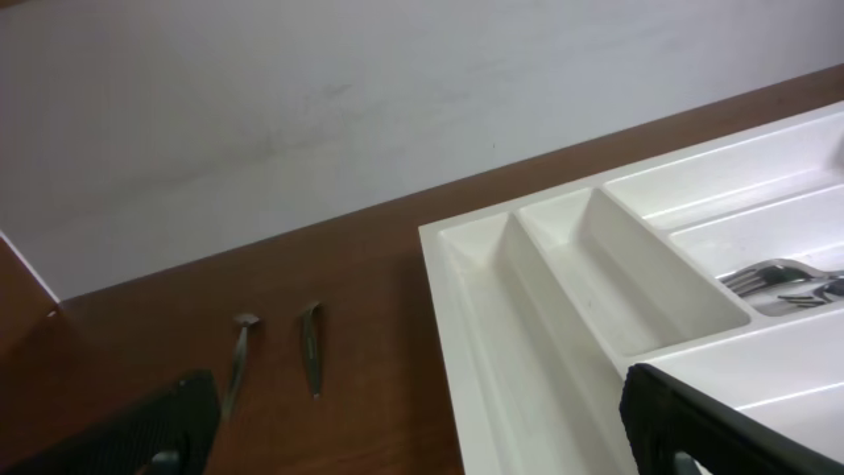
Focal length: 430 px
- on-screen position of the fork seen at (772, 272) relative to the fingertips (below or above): Above.
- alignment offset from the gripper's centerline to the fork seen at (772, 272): Right by 25.7 cm and down by 8.8 cm.
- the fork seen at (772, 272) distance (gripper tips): 33.7 cm.
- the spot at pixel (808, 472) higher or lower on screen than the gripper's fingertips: Lower.
